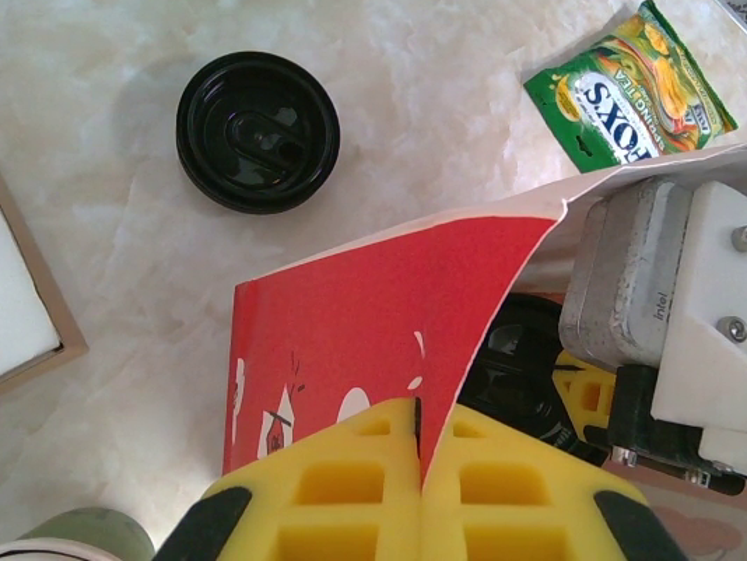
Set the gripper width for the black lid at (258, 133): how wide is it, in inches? 3.5 inches
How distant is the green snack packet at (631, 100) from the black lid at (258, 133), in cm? 28.2 centimetres
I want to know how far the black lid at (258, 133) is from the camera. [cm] 32.3 centimetres
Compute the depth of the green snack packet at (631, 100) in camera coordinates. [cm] 42.5 centimetres
